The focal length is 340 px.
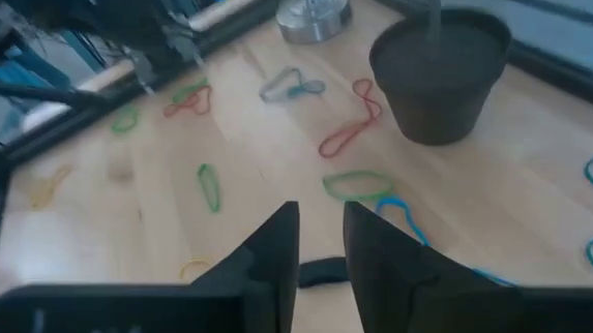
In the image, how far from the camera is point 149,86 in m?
0.614

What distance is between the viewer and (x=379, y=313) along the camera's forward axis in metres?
0.081

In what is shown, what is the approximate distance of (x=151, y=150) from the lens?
0.515 meters

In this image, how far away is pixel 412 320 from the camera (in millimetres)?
64

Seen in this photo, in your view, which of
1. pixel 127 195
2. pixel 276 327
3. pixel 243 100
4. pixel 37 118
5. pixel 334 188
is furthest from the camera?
pixel 37 118

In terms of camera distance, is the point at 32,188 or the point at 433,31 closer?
the point at 433,31

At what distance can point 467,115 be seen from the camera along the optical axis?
1.040ft

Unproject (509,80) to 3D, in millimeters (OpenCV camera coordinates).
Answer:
(241, -98, 383)

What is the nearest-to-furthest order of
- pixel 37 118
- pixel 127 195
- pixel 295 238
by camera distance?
1. pixel 295 238
2. pixel 127 195
3. pixel 37 118

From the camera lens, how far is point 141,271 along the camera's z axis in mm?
382

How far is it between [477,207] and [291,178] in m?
0.193

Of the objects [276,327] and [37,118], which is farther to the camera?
[37,118]

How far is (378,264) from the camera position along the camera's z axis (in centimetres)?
7.9

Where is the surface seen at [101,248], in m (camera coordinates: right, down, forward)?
(-0.246, 0.104, 0.422)

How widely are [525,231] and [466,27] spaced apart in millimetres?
198

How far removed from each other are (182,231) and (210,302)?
39.0cm

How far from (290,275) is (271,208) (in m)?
0.303

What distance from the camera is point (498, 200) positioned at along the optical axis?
30.6 cm

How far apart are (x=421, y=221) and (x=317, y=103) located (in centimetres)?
21.7

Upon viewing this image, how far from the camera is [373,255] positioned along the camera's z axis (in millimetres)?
83

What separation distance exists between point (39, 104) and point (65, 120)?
17.3cm

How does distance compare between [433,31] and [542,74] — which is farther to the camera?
[542,74]

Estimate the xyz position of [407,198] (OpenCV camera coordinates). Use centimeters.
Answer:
(10.9, 3.1, 33.5)
